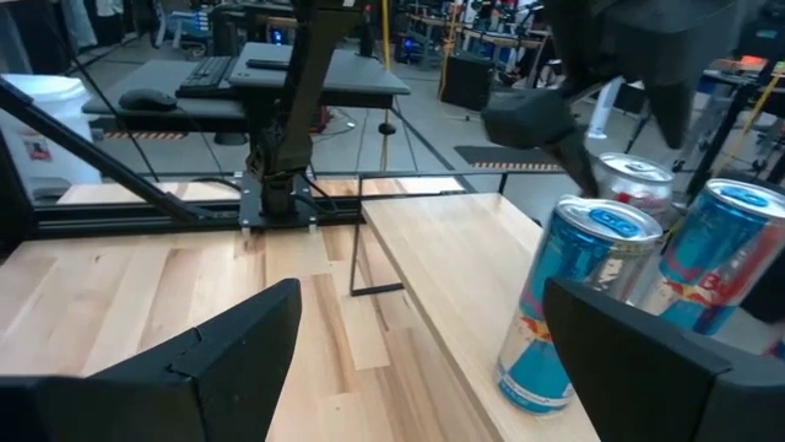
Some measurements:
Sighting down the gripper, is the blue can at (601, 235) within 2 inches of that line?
no
